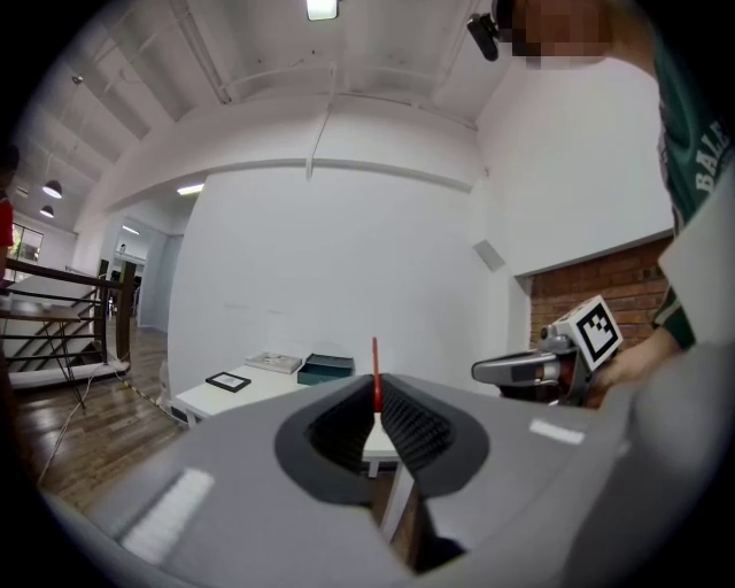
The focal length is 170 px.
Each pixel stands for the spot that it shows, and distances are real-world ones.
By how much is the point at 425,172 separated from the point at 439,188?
15.2 centimetres

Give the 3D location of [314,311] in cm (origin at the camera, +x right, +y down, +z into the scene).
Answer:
(-31.3, 11.2, 96.1)

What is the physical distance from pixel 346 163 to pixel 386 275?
847 mm

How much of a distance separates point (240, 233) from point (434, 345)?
144.2cm

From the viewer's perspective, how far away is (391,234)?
103.8cm

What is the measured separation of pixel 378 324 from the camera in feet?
3.194

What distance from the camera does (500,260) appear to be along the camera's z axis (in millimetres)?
931

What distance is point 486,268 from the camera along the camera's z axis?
105.3 cm

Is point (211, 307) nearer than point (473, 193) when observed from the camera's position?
Yes

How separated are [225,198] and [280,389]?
1396mm

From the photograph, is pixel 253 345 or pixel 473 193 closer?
pixel 253 345

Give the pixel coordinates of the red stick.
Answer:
[376,373]

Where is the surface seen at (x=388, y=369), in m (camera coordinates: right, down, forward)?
(0.113, 0.442, 0.941)

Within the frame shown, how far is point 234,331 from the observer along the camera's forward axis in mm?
913

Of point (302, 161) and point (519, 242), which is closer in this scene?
point (519, 242)

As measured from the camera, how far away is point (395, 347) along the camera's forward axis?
961 millimetres

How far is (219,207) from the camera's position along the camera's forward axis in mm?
992

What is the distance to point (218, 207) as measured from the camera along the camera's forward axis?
3.254ft

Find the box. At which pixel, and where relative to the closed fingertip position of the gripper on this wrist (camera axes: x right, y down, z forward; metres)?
[327, 366], offset (-0.209, 0.314, 0.690)
